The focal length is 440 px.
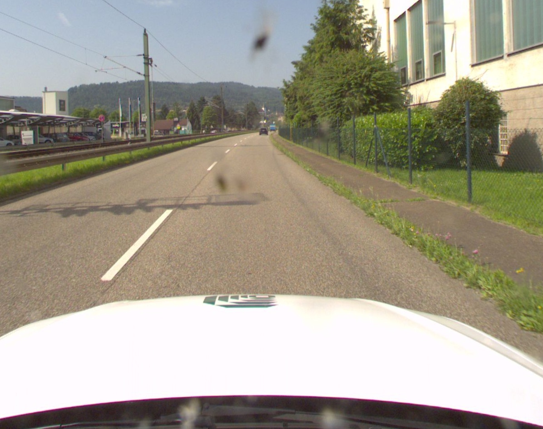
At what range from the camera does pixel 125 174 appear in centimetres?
1488

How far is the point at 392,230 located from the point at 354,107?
14015mm

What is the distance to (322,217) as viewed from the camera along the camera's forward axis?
772 cm

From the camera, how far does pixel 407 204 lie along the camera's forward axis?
8441 mm

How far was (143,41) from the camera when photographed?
33.5m

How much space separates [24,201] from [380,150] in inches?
415

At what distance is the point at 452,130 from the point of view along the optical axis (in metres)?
12.2

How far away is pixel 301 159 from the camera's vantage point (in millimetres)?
19821

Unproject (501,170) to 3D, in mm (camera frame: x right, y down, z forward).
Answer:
(6259, -1273, 12742)

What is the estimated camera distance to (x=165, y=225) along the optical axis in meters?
6.96

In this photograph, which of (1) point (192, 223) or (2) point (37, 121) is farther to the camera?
(2) point (37, 121)

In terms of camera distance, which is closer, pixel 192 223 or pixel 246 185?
pixel 192 223

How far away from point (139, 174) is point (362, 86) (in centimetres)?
1058

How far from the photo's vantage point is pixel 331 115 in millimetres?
20650

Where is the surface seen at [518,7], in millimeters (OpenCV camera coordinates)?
(7626, -6337, 13392)

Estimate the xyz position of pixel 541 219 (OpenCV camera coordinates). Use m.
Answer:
(3.72, 0.01, 6.61)

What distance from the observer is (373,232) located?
676 cm

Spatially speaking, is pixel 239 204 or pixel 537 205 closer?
pixel 537 205

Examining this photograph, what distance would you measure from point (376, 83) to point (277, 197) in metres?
11.8

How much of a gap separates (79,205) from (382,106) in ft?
48.1

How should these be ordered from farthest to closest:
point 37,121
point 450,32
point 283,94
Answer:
point 37,121 → point 283,94 → point 450,32

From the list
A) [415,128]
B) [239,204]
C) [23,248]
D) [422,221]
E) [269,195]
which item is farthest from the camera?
[415,128]

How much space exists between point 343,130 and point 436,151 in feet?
22.7
